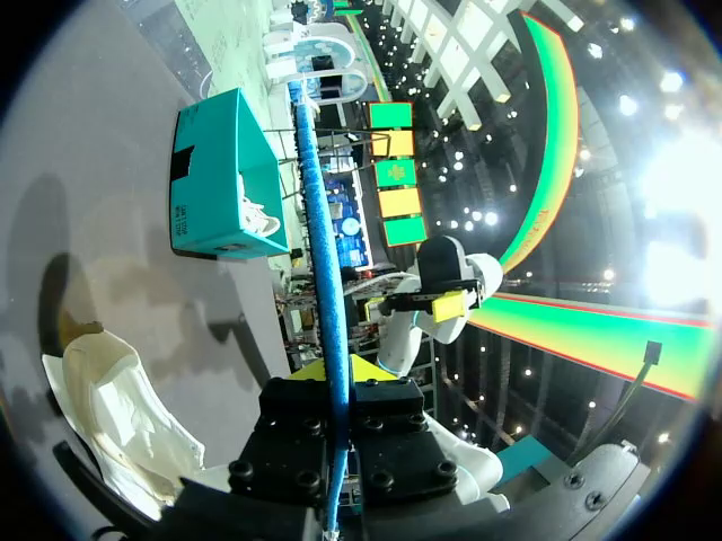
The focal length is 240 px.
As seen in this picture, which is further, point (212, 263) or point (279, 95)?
point (279, 95)

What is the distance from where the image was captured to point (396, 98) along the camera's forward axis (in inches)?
240.00

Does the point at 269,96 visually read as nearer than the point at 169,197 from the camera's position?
No

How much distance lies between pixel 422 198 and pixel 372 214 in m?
1.708

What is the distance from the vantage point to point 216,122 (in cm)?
31.4

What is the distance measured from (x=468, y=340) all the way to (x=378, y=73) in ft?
27.599

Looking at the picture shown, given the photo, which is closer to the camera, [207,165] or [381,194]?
[207,165]

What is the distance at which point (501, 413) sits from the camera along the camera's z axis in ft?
14.727

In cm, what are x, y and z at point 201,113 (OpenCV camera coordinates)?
(-28.9, -29.8, 31.1)

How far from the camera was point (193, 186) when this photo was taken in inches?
12.38

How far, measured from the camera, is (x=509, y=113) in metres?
3.254

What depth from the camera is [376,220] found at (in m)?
7.065

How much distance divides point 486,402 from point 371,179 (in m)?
7.352

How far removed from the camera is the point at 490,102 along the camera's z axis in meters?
3.588

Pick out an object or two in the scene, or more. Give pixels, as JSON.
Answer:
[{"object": "insole", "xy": [323, 244]}, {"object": "shoe", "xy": [113, 423]}]

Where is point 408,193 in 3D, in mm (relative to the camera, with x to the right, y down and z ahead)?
(1698, -2358, 6954)

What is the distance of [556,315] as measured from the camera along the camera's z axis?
2.873 m

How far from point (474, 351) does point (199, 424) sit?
6768 mm
